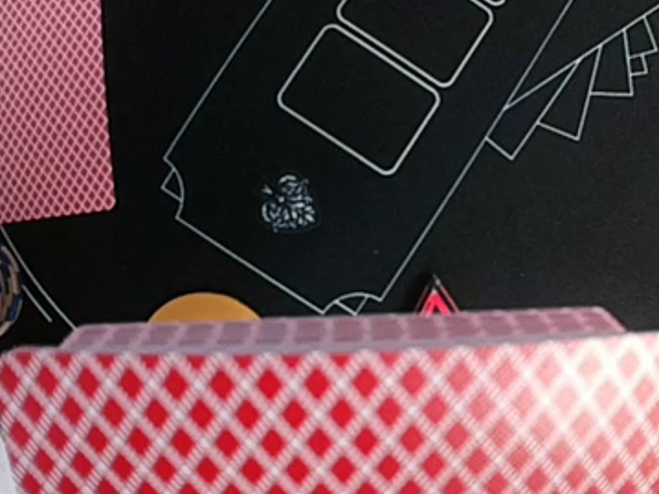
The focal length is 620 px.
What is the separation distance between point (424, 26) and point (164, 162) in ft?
0.32

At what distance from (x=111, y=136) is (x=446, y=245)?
4.70 inches

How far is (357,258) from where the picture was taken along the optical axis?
20.6cm

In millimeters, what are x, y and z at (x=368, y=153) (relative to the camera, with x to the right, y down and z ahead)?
(13, -31, 202)

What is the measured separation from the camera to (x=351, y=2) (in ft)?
0.65

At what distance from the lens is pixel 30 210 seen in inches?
7.87

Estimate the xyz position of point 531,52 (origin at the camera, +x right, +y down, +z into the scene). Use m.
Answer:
(0.070, -0.067, 0.200)

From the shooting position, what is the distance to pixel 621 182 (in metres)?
0.21

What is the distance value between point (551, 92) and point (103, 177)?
6.18 inches

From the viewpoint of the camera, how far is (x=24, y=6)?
192 millimetres

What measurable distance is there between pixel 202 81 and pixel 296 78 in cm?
3.1

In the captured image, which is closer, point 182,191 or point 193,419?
point 193,419

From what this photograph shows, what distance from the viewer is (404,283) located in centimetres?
20.7

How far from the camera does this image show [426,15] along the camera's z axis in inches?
7.79

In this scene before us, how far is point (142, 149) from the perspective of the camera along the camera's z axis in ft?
0.66

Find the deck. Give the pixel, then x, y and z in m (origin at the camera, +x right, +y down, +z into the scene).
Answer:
(338,483), at (0.001, 0.020, 0.049)

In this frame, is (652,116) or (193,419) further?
(652,116)
